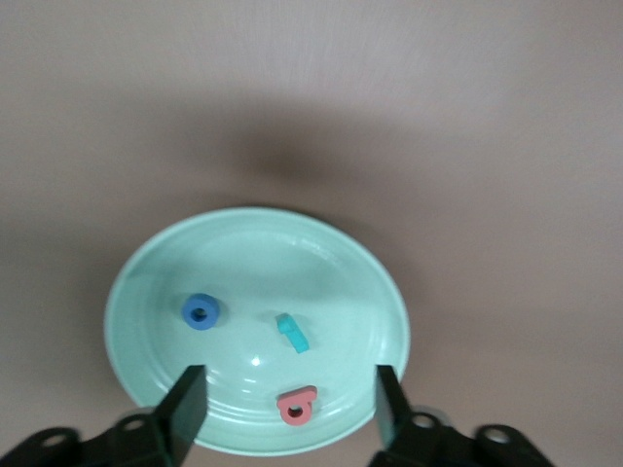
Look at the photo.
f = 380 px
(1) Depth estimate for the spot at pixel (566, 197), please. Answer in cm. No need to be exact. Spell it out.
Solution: twenty-four centimetres
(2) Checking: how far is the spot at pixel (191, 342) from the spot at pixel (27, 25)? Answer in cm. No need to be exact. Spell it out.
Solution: twenty-one centimetres
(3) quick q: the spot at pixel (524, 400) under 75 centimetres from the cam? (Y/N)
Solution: Y
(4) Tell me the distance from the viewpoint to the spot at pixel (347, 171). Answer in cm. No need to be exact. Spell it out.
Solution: twenty-three centimetres
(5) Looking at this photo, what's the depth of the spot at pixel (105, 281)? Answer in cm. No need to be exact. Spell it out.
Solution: twenty-six centimetres
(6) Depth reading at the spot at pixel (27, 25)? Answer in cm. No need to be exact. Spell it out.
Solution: twenty centimetres
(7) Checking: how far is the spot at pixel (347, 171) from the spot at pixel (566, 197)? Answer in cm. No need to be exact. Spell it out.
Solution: fourteen centimetres
